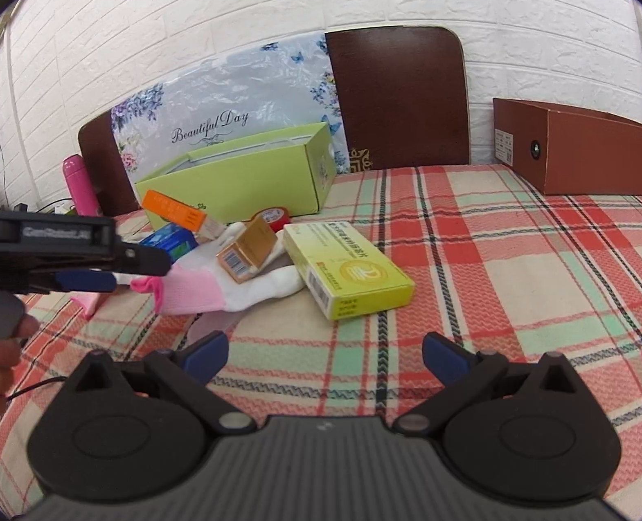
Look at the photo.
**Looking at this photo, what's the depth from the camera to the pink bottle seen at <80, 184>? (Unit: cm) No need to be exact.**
54 cm

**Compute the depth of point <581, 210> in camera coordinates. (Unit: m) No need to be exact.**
0.27 m

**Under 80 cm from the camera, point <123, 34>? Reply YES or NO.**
YES

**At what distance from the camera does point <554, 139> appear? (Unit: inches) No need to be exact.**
10 in

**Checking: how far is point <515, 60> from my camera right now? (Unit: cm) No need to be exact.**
35 cm

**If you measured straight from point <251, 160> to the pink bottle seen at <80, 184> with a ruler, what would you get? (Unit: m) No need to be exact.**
0.53 m

